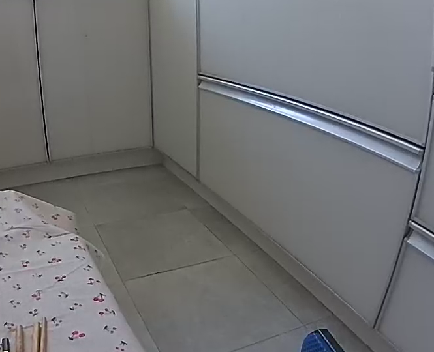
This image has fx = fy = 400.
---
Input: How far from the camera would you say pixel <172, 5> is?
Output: 1.21 m
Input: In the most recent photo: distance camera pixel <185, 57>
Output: 1.19 m
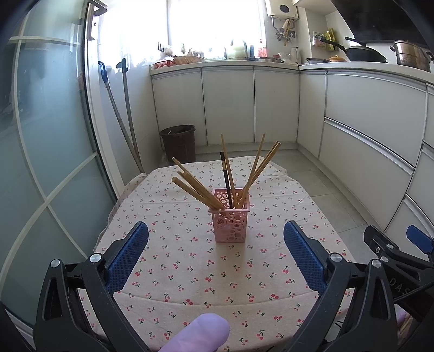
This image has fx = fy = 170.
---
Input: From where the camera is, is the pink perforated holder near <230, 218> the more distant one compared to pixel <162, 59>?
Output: no
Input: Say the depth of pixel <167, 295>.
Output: 0.25 m
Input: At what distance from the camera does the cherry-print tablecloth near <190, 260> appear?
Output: 0.32 m
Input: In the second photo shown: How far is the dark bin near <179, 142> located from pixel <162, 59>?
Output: 0.91 m
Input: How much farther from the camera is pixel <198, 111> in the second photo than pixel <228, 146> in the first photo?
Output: 0.22 m
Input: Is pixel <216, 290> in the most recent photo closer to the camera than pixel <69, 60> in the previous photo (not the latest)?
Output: yes
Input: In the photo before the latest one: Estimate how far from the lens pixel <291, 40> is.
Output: 0.76 m
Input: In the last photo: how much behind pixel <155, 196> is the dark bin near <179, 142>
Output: 0.57 m
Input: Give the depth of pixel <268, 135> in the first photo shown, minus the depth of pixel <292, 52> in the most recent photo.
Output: -0.42 m
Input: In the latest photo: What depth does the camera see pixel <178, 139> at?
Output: 1.09 m
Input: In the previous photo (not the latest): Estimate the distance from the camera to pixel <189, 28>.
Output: 1.13 m
